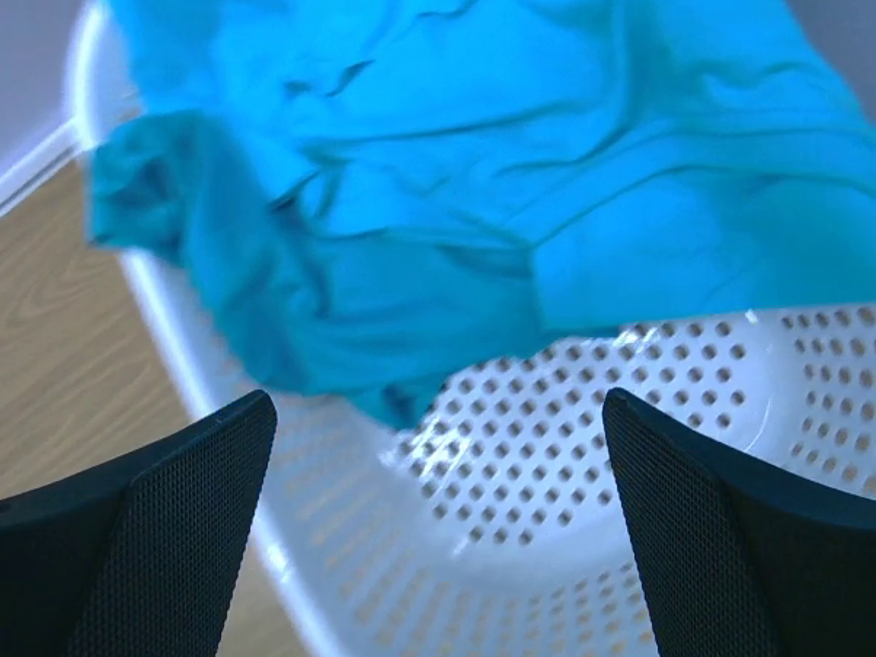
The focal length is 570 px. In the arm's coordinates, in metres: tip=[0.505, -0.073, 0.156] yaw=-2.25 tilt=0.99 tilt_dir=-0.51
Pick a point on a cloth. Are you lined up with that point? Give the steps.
Cloth: at (435, 173)
Where the gripper would land if lowered straight down: (511, 394)
Error right in the image ≈ -0.023 m
Error up in the image ≈ 0.095 m
Image right, in the arm's axes = (cos(yaw), sin(yaw)) = (cos(-2.25), sin(-2.25)) = (-0.628, -0.778)
Image up, in the arm's axes = (-sin(yaw), cos(yaw)) = (0.778, -0.628)
Move = error right * image right + error up * image up = -0.023 * (-0.628, -0.778) + 0.095 * (0.778, -0.628) = (0.088, -0.042) m
Goal = tip + move = (0.505, -0.073) + (0.088, -0.042) = (0.593, -0.115) m
Distance to move = sqrt(0.088^2 + (-0.042)^2) = 0.098 m
Lined up (within 0.02 m)? 0.098 >= 0.02, so no
